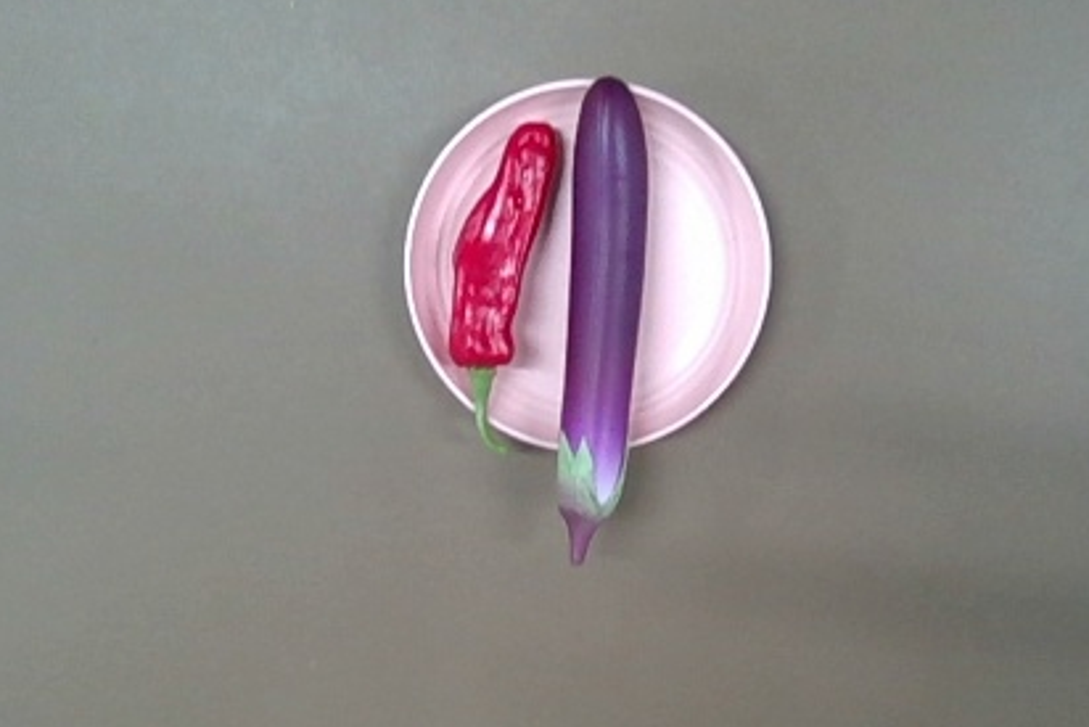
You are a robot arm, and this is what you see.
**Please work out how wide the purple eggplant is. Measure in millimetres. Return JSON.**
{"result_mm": 36}

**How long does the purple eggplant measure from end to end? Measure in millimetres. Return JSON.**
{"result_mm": 241}

